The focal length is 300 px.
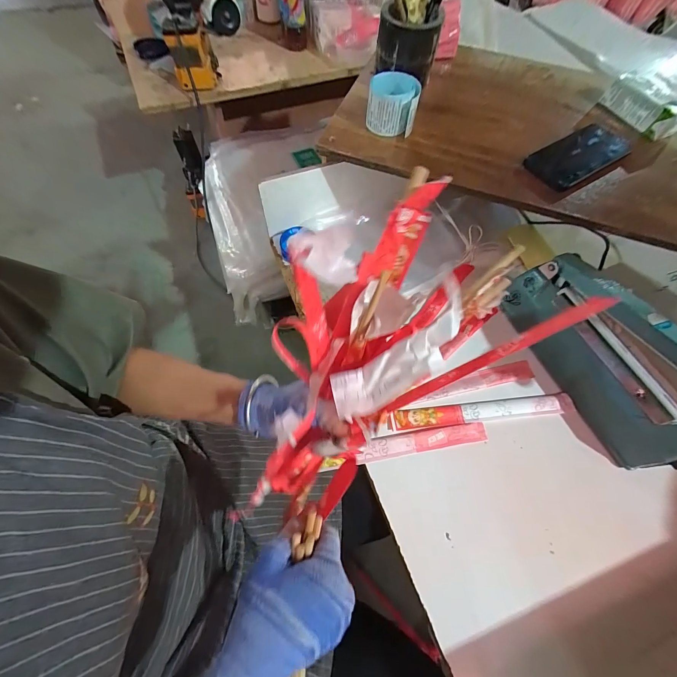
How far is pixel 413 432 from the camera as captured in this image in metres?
0.437

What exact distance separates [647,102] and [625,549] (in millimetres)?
687

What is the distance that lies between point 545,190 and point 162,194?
57.23 inches

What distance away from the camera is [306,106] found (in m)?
1.043

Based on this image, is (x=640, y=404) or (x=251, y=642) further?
(x=640, y=404)

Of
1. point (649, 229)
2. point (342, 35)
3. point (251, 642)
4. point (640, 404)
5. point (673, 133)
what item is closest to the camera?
point (251, 642)

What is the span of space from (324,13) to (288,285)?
84.4 cm

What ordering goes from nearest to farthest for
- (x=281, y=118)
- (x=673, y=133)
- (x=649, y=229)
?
(x=649, y=229) < (x=673, y=133) < (x=281, y=118)

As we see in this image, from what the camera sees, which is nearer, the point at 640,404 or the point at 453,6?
the point at 640,404

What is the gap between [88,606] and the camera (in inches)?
7.78

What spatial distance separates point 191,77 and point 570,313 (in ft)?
3.314

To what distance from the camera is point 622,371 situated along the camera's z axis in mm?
412

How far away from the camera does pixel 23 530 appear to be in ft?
0.564

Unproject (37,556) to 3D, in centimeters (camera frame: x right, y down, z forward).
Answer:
(-17.4, 12.7, 17.7)

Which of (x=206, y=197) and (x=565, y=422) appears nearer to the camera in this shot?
(x=565, y=422)

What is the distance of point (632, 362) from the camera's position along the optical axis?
1.348ft

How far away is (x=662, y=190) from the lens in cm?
46.4

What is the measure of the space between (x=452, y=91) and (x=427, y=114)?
0.313ft

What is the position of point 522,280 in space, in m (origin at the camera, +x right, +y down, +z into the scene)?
(0.291, -0.092, 0.481)

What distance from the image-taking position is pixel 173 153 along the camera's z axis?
59.30 inches

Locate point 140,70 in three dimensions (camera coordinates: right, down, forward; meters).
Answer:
(-0.550, -0.745, 0.846)

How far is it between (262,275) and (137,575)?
0.578 metres

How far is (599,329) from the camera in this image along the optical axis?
422 mm
